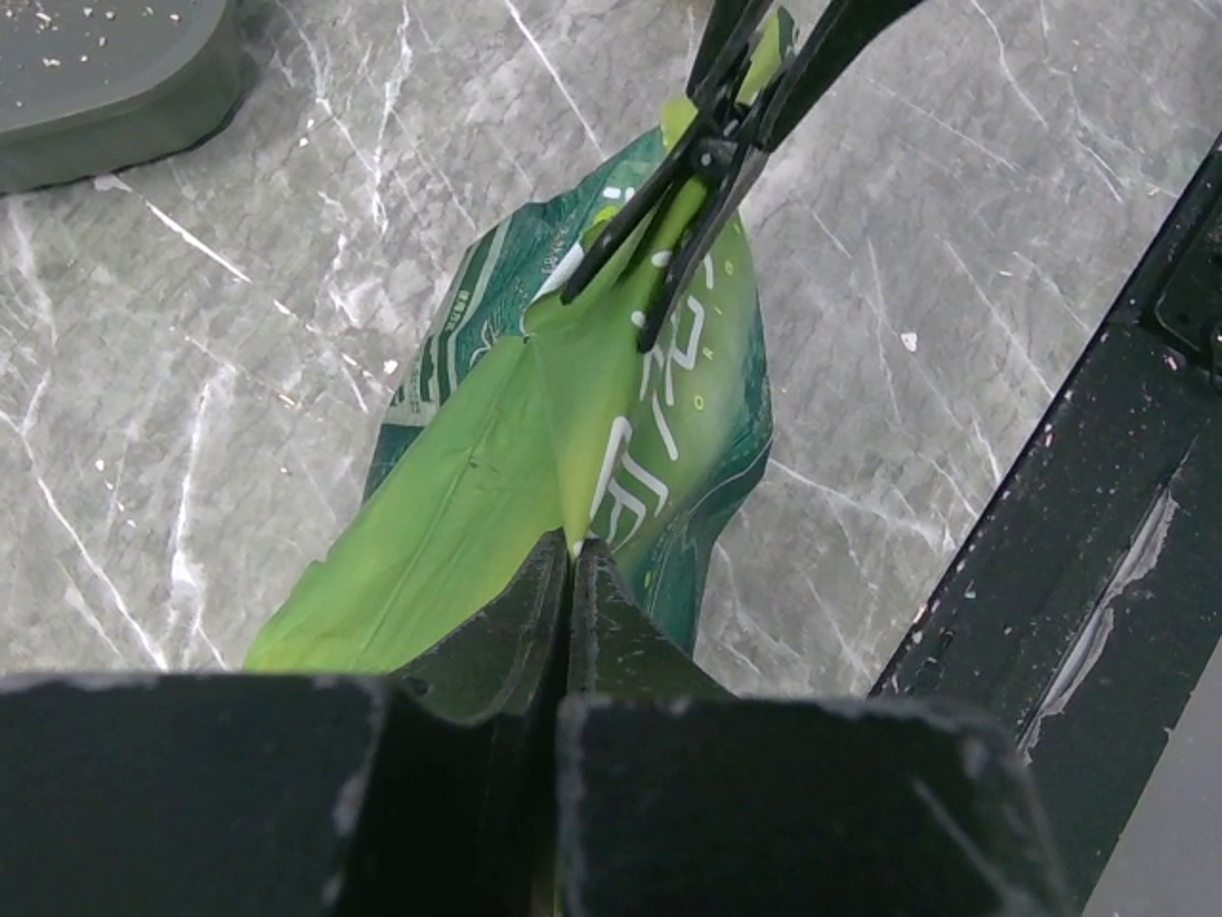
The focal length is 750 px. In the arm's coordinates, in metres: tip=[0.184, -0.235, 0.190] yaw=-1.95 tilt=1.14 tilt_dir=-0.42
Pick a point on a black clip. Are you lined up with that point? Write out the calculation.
Black clip: at (732, 138)
Where the gripper would land if it went straight down: (559, 609)
Offset right in the picture ≈ 0.028 m
Offset up in the picture ≈ 0.083 m
Picture right, in the arm's axes = (cos(yaw), sin(yaw)) = (cos(-1.95), sin(-1.95)) = (-0.370, -0.929)
Picture up, in the arm's axes = (-sin(yaw), cos(yaw)) = (0.929, -0.370)
Move = offset right × picture right + offset up × picture up = 0.028 × (-0.370, -0.929) + 0.083 × (0.929, -0.370) = (0.067, -0.057) m
Target = tip + move = (0.184, -0.235) + (0.067, -0.057) = (0.251, -0.292) m
Length of the move = √(0.067² + (-0.057)²) = 0.088 m
Lined up (within 0.02 m)? 0.088 ≥ 0.02, so no
